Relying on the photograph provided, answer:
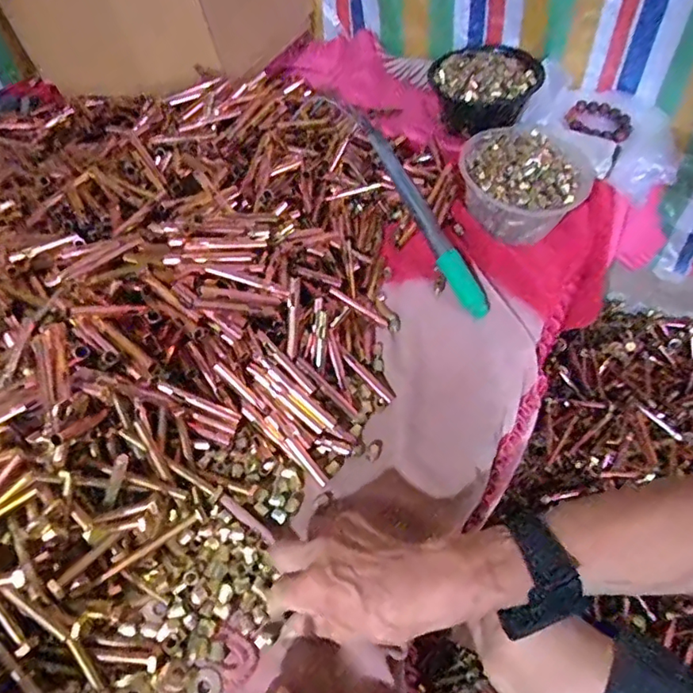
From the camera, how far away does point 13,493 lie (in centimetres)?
43.8

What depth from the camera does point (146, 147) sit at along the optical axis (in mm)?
720

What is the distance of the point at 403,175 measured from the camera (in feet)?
2.249

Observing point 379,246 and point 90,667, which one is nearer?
point 90,667

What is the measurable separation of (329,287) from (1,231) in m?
0.433

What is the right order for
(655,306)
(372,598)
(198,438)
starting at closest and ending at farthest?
(372,598)
(198,438)
(655,306)

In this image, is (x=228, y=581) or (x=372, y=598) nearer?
(x=372, y=598)

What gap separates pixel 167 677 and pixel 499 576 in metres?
0.259

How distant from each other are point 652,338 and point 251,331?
2.748ft

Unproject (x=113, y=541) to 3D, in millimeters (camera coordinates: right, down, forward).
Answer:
(-191, 160, 452)

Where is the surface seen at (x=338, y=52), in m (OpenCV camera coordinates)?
(-0.013, -0.494, 0.925)

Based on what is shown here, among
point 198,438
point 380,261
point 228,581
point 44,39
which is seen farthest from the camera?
point 44,39

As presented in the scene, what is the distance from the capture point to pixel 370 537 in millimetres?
415

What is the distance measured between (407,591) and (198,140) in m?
0.599

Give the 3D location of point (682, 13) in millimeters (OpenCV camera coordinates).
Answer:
(414, -410, 679)

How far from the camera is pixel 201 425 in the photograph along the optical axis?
529 millimetres

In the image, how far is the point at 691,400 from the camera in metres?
0.977

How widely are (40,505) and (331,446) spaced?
25.0 centimetres

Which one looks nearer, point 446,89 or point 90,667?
point 90,667

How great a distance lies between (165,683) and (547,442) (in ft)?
2.224

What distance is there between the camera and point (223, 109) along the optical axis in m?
0.728

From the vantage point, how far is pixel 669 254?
1.017 m

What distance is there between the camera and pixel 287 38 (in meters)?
0.942
